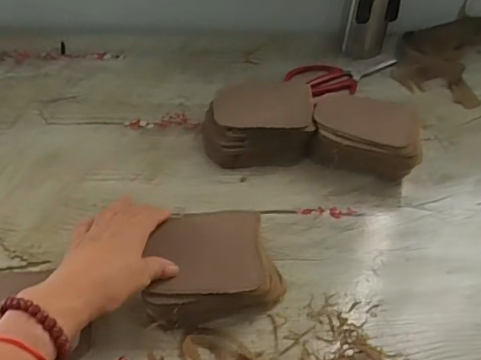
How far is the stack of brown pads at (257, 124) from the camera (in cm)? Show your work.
Endpoints: (202, 125), (315, 126)
Real size: about 14.2 cm
Size in the image = sqrt((315 - 202)^2 + (126 - 125)^2) = 113 px
Focal length: about 510 px
Depth = focal length * real size / size in the image = 510 * 14.2 / 113 = 64.1 cm
